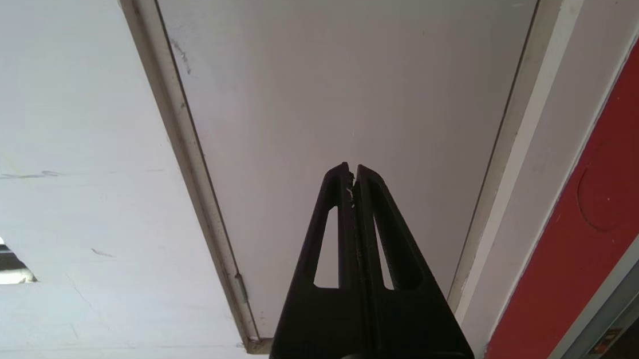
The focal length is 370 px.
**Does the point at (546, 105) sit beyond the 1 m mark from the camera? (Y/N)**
N

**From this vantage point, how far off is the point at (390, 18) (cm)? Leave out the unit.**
51.4

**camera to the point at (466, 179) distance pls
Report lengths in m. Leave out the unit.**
0.688

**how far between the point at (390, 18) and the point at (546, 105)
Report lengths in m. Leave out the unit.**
0.270

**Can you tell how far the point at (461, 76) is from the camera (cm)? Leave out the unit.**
56.5

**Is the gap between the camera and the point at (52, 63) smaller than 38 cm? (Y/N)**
N

